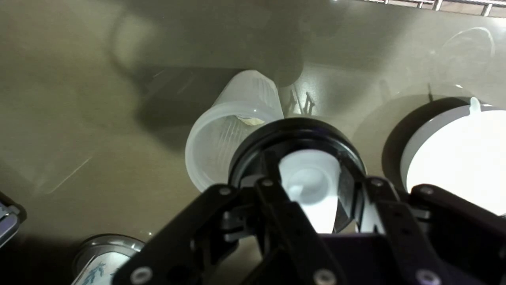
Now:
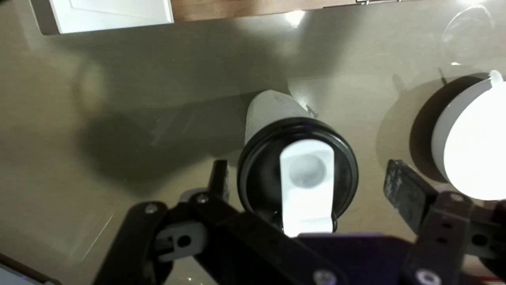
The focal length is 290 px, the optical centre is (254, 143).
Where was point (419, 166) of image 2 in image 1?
[387, 175]
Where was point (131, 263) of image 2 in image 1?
on the gripper
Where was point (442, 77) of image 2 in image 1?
[430, 93]
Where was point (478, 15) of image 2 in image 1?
[480, 37]
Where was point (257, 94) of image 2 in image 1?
[241, 71]
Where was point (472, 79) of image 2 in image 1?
[458, 101]
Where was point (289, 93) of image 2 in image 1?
[272, 78]
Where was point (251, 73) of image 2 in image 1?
[240, 48]
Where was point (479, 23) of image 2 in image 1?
[479, 47]
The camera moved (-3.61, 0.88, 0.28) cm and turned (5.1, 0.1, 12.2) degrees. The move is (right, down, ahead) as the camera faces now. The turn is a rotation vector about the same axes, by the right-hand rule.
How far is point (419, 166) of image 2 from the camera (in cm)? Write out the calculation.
In image 1: (387, 175)
Lens distortion: small
Corrected for the turn = (387, 175) rotated by (-5.1, -0.1, -12.2) degrees = (394, 172)
Shift in x = 394 - 419 = -25 px
Pixels from centre = 394 - 254 = 140 px
Depth = (focal length × move right - pixels from centre × move ahead) / shift = (290 × (-3.61) - 140 × 0.28) / (-25) = (-1046.9 - 39.2) / (-25) = -1086.1 / (-25) = 43.4 cm
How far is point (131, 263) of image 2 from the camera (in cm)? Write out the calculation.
In image 1: it moves with the camera, so can't triangulate
Depth by eye ≈ 8.2 cm
